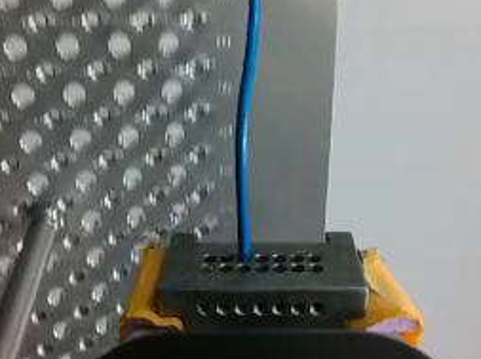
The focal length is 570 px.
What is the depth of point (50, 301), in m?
0.28
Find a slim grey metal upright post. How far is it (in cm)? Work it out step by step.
Position in the image: (18, 310)
Opposite edges: (0, 301), (31, 310)
Apparent span = sqrt((31 - 0)**2 + (310 - 301)**2) = 32 px
Actual span ~ 1.1 cm
Distance = focal length * actual span / apparent span = 570 * 1.1 / 32 = 19.6 cm
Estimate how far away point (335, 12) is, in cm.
24.3
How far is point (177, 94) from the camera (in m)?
0.24
